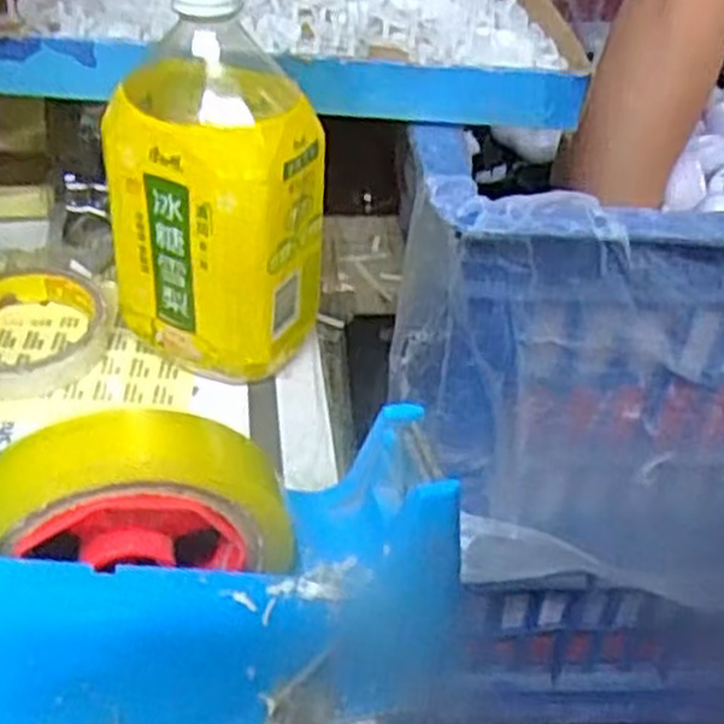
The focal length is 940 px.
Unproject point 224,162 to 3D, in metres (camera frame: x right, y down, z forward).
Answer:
(-0.059, -0.086, 0.397)

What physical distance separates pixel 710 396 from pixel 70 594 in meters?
0.37

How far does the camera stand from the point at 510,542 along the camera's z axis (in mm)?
544

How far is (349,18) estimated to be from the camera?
58.7cm

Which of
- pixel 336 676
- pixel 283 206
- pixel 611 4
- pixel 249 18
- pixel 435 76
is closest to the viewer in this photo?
pixel 336 676

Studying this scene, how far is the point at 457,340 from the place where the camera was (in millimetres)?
487

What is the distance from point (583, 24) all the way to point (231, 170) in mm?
930

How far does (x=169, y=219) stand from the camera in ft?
1.39

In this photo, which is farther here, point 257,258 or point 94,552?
point 257,258

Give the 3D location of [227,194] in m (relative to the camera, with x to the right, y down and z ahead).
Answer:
(-0.059, -0.073, 0.403)

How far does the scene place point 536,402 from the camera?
20.16 inches

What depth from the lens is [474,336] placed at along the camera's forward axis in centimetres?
47.4

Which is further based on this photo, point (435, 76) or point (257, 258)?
point (435, 76)

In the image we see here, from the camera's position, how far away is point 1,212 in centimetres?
57.9

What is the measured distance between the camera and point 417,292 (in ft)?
1.57

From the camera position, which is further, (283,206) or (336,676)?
(283,206)

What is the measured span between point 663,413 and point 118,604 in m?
0.34

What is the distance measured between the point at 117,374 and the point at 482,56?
289 mm

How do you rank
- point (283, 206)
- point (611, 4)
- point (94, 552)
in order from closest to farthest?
point (94, 552), point (283, 206), point (611, 4)

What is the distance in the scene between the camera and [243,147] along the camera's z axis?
0.40m

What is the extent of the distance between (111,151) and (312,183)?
0.10 meters

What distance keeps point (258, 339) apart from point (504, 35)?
261 mm

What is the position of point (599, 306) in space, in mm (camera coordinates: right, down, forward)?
(117, -28, 468)
